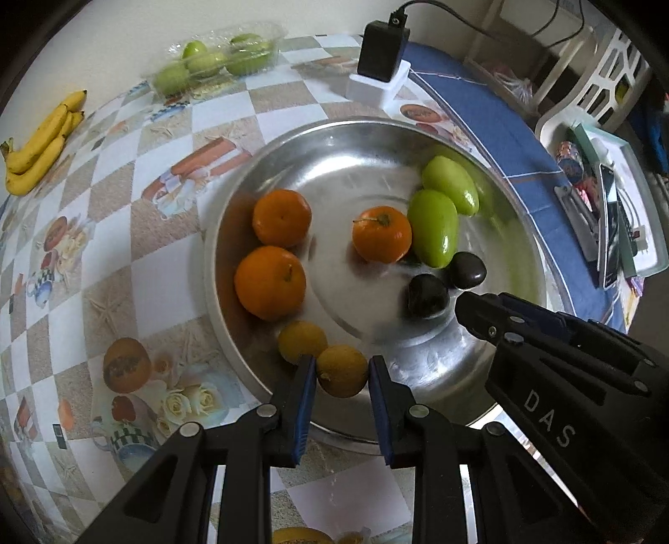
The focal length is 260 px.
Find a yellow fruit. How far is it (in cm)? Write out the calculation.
Pixel: (342, 369)
Edges: (342, 345), (342, 397)
Span in the image = 397 - 345 = 52 px
Physical span ≈ 2.4 cm
Distance = focal length · physical span / span in the image = 260 · 2.4 / 52 = 12.0 cm
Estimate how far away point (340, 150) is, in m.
0.182
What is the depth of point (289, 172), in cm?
17.0
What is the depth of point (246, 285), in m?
0.126
